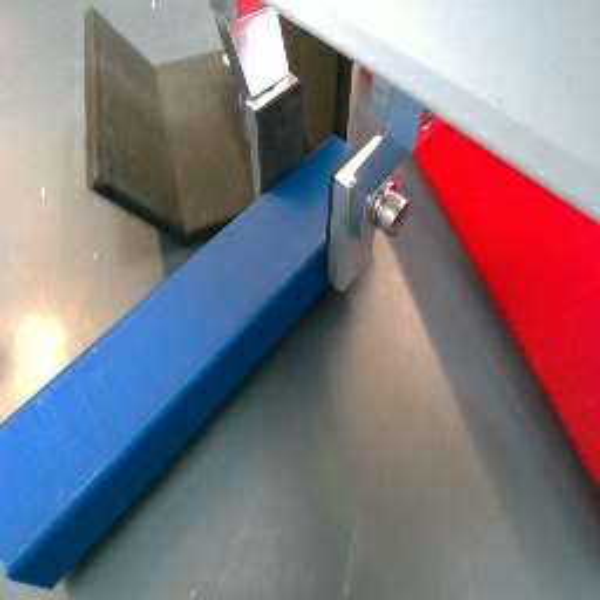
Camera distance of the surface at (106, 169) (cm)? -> 13.9 cm
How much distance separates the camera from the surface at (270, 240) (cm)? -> 13.2 cm
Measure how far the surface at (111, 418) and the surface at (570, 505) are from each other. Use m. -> 0.141 m
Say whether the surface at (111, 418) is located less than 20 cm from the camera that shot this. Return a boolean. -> true
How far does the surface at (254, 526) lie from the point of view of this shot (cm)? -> 11.2 cm
